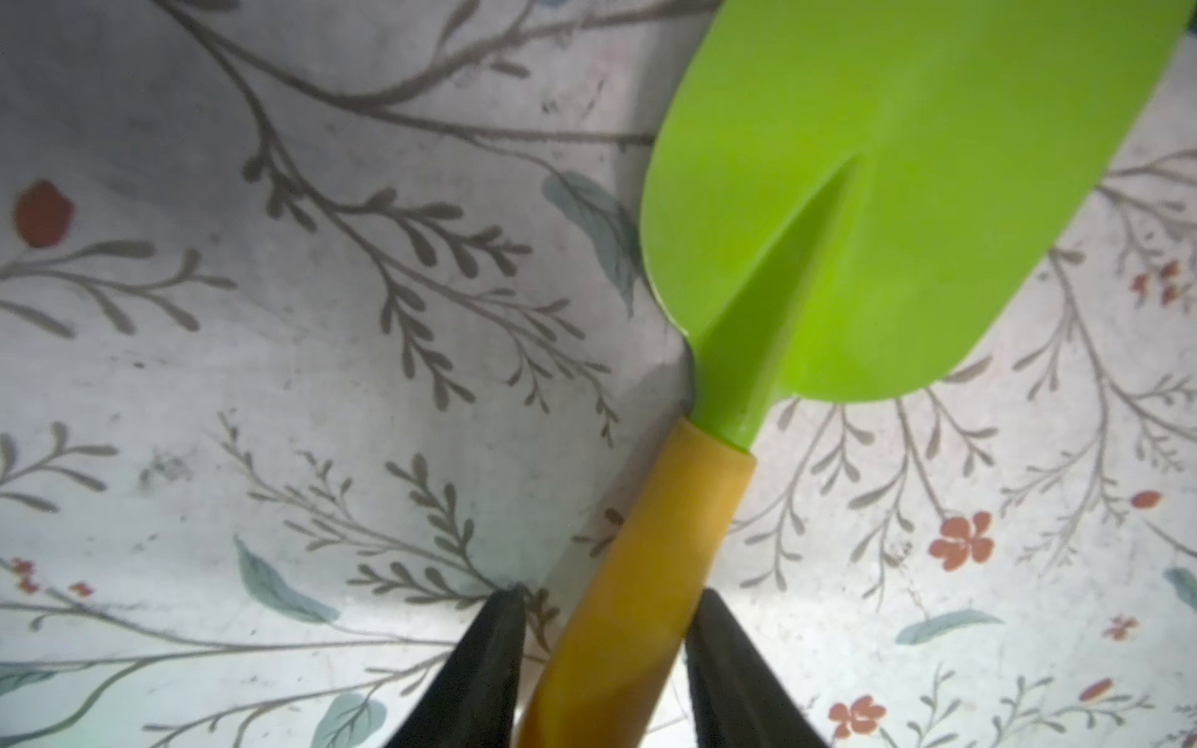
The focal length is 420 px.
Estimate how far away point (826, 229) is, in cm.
7.4
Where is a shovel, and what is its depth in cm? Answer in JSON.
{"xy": [887, 146], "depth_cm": 7.1}
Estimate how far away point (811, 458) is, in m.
0.092
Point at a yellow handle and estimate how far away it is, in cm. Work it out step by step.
Position in the image: (605, 676)
Endpoints: (594, 579), (689, 622)
Span in pixels = √((689 - 594)² + (622 - 579)²) = 104 px
True span ≈ 2.0 cm
Depth = focal length · true span / span in pixels = 420 · 2.0 / 104 = 8.1 cm
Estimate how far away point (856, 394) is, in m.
0.087
